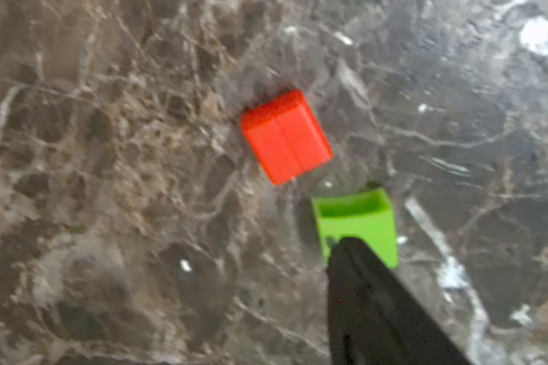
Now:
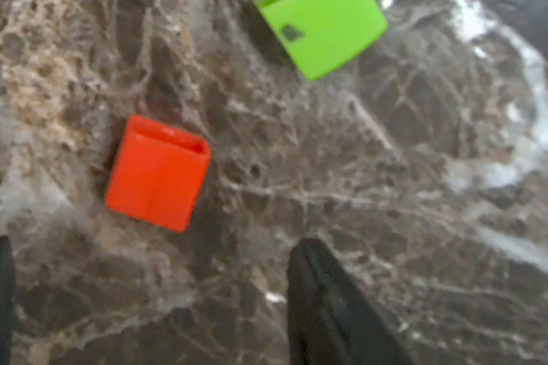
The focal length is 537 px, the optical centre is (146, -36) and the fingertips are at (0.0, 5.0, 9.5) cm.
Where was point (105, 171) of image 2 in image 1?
[157, 257]
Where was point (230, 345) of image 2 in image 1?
out of view
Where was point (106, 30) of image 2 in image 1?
[200, 171]
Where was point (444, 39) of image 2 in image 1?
[428, 279]
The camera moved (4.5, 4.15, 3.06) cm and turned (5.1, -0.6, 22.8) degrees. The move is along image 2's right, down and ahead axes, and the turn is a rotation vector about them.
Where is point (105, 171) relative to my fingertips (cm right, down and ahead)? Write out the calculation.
Match in image 1: (157, 257)
Lens distortion: small
With the camera's turn undone = (157, 257) rotated by (-5.1, 0.6, -22.8) degrees = (292, 291)
Disparity in x = 292 − 105 = 187 px
Pixels from centre = 292 − 146 = 146 px
Depth = (focal length × move right − pixels from centre × move ahead) / disparity = (537 × 4.5 − 146 × 3.06) / 187 = (2416.5 − 446.76) / 187 = 1969.74 / 187 = 10.5 cm
Right of the camera ≈ -0.8 cm
Down from the camera ≈ 3.8 cm
From the fingertips = (right, down, depth) − fingertips = (-0.8, 3.8, 10.5) − (0.0, 5.0, 9.5) = (-0.8, -1.2, 1.0) cm
Between the fingers? maybe
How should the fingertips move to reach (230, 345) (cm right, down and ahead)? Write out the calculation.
Match in image 1: out of view, so can't triangulate
Estimated depth ≈ 11.8 cm
Right of the camera ≈ 1.9 cm
Down from the camera ≈ 7.8 cm
From the fingertips = (right, down, depth) − fingertips = (1.9, 7.8, 11.8) − (0.0, 5.0, 9.5) = (1.9, 2.8, 2.3) cm
Between the fingers? no
